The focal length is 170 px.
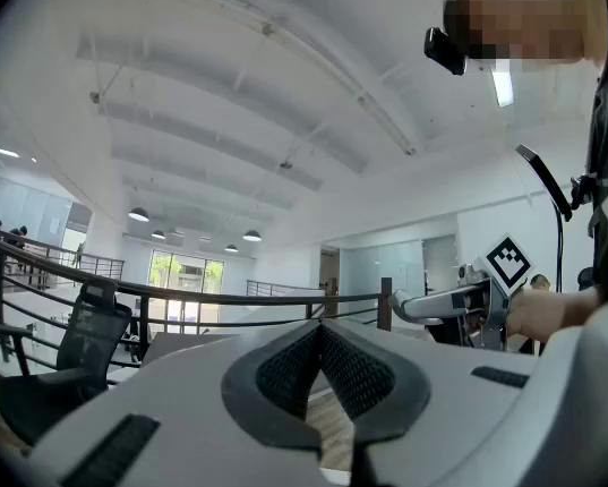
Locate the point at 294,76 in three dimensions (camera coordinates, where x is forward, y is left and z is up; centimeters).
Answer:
(184.9, 19.1, 240.0)

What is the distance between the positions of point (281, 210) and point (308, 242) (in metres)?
2.070

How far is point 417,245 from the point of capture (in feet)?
14.192

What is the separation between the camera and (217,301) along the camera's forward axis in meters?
1.240

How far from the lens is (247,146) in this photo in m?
3.541

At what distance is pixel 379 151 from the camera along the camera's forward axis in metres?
3.101

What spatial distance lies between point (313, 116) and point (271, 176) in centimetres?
227.2

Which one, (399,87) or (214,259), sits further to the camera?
(214,259)

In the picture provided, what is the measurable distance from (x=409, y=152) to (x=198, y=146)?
4.632 m

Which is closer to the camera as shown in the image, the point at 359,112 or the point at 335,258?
the point at 359,112

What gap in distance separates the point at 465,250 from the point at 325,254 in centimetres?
464.0

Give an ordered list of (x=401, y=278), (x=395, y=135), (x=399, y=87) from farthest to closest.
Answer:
(x=401, y=278)
(x=395, y=135)
(x=399, y=87)

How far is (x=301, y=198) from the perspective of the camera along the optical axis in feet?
18.539

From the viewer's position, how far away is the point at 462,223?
2.108 m

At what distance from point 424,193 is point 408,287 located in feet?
9.476

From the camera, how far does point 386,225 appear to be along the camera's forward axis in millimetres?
3167

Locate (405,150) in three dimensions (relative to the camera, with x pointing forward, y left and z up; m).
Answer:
(2.567, -1.860, 1.730)

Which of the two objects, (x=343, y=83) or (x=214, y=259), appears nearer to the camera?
(x=343, y=83)

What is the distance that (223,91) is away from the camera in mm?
1981

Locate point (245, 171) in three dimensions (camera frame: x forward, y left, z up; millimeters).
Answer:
(4430, 1659, 1971)

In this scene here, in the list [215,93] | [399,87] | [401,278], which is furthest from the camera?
[401,278]

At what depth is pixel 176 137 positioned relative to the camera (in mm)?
3088

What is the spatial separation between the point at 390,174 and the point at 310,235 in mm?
2702
